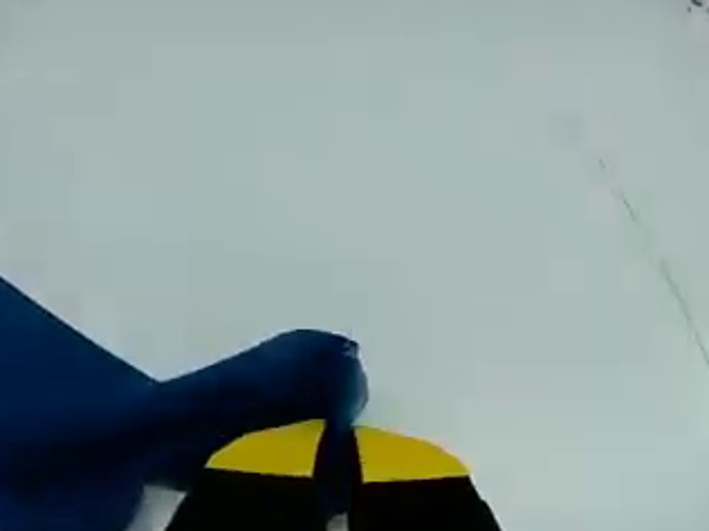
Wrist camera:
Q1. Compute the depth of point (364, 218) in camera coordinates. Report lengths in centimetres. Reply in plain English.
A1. From where the picture was taken, point (364, 218) is about 20.4 centimetres away.

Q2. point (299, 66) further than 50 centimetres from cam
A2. no

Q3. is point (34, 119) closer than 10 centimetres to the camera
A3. no

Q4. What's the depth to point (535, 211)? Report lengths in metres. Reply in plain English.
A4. The camera sees point (535, 211) at a depth of 0.210 metres.

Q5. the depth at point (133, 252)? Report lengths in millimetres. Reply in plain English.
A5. From the lens, point (133, 252) is about 186 millimetres away.

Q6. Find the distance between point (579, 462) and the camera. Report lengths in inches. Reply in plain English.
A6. The range from the camera to point (579, 462) is 5.3 inches.

